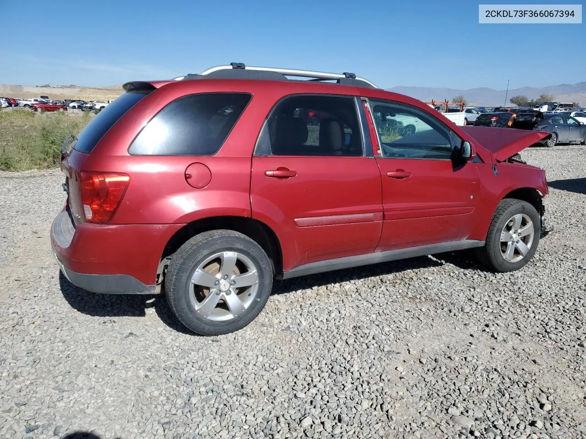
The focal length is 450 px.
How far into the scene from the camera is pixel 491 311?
390 centimetres

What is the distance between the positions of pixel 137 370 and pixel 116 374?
13cm

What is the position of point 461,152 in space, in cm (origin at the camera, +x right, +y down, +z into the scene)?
(153, -61, 411)

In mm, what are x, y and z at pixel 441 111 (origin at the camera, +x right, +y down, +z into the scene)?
(9808, -7148, 29766)

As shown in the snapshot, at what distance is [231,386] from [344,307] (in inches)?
55.0

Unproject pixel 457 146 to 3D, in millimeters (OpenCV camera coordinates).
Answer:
(1566, -697, 4301)

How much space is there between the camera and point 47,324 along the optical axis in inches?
138

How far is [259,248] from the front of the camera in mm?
3389

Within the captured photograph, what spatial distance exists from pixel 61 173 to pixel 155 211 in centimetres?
838

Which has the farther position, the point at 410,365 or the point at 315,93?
the point at 315,93

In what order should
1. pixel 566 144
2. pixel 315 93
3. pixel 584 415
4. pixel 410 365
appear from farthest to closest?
pixel 566 144 > pixel 315 93 > pixel 410 365 > pixel 584 415

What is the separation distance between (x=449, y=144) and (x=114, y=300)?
3.39 m

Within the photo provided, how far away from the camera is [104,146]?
297 centimetres

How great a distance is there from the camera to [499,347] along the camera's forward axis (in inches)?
131

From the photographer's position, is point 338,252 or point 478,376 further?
point 338,252

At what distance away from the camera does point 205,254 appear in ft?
10.4

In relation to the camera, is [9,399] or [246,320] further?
[246,320]

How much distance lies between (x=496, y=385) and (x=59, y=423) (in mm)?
2605

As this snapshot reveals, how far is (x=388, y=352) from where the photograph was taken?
3242mm

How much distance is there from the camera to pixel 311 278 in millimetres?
4555

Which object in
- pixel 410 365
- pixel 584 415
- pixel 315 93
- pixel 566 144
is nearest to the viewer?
pixel 584 415

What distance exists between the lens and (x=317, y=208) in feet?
11.6

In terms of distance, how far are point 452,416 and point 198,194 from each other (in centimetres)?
210
